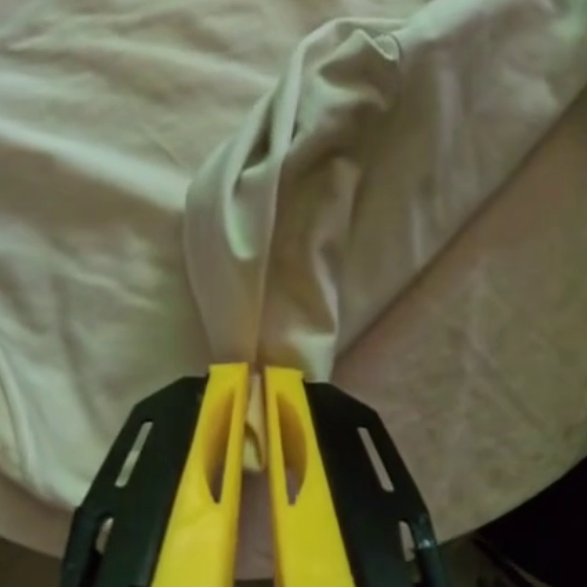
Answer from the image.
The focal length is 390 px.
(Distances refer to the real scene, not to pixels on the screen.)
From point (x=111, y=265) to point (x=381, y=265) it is 12.7 cm.
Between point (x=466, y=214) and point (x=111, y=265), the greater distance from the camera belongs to point (x=466, y=214).
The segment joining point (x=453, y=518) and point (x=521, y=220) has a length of 17.4 cm.
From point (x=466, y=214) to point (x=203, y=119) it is 13.8 cm.
